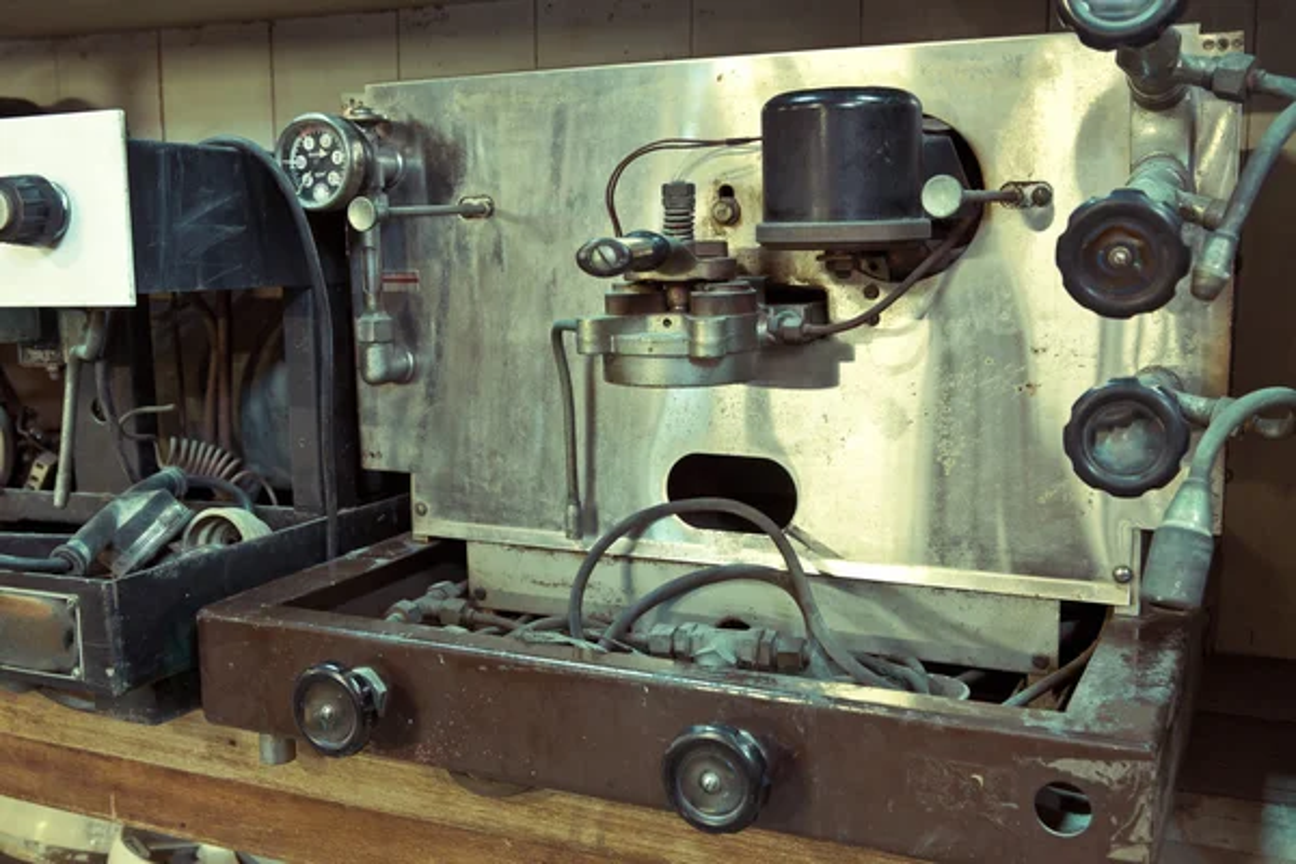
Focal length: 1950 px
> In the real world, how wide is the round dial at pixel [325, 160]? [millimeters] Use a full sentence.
The physical width of the round dial at pixel [325, 160] comes out to 60 mm.
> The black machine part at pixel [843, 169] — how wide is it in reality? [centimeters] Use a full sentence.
The black machine part at pixel [843, 169] measures 10.5 cm across.
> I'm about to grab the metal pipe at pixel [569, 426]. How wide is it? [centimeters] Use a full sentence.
The metal pipe at pixel [569, 426] is roughly 0.8 cm across.
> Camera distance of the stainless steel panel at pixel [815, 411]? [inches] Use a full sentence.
In this image, the depth of the stainless steel panel at pixel [815, 411] is roughly 44.2 in.
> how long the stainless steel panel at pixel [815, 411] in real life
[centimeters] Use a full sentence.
Based on the photo, the length of the stainless steel panel at pixel [815, 411] is estimated at 47.9 cm.
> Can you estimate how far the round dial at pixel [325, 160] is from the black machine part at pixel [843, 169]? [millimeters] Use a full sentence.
The distance of the black machine part at pixel [843, 169] from the round dial at pixel [325, 160] is about 355 mm.
